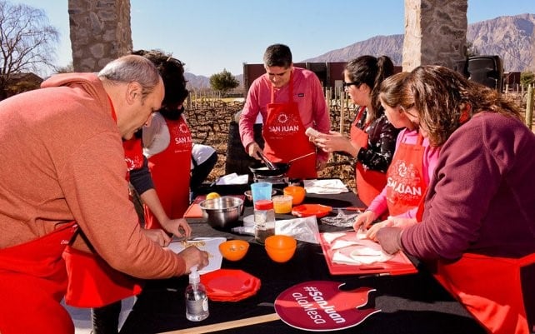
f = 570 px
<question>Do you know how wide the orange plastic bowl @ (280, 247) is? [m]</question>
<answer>0.12 m</answer>
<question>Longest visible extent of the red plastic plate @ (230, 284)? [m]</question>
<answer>0.21 m</answer>
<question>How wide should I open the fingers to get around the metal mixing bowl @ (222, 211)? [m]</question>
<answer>0.19 m</answer>
